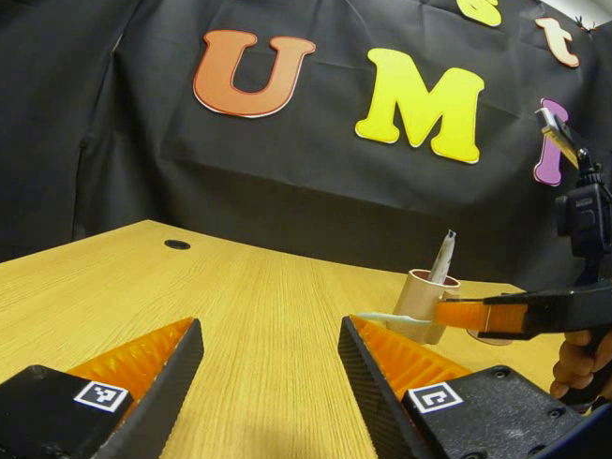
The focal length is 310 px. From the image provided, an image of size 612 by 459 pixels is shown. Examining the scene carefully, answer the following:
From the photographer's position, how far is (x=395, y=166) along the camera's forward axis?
699mm

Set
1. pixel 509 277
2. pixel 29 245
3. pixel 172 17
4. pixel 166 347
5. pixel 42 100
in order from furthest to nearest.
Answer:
1. pixel 509 277
2. pixel 172 17
3. pixel 29 245
4. pixel 42 100
5. pixel 166 347

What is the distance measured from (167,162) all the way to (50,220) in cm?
34.2

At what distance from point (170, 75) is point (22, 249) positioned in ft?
2.017

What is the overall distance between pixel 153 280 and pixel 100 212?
0.447m

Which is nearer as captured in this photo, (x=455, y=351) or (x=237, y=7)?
(x=455, y=351)

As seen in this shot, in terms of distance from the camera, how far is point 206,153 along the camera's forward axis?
664 mm

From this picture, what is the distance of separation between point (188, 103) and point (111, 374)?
0.735 metres

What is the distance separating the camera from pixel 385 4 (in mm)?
637

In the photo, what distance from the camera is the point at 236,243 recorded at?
2.306 feet

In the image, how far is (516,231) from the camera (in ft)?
2.383

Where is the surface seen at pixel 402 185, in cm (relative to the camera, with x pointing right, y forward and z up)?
(23.8, 70.2, 11.6)

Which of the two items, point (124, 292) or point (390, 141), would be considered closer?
point (124, 292)

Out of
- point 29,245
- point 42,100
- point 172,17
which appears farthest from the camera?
point 172,17

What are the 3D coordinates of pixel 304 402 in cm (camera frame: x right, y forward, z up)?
(0.3, 21.4, -16.6)

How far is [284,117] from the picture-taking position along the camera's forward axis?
678mm

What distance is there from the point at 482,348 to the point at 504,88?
814mm

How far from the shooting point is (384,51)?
2.164ft

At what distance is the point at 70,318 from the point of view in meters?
0.211

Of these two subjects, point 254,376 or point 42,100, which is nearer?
point 254,376

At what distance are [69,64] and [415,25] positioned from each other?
941 millimetres

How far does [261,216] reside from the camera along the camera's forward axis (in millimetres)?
707

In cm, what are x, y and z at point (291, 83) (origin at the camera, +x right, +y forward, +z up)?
(-3.1, 67.3, 41.5)
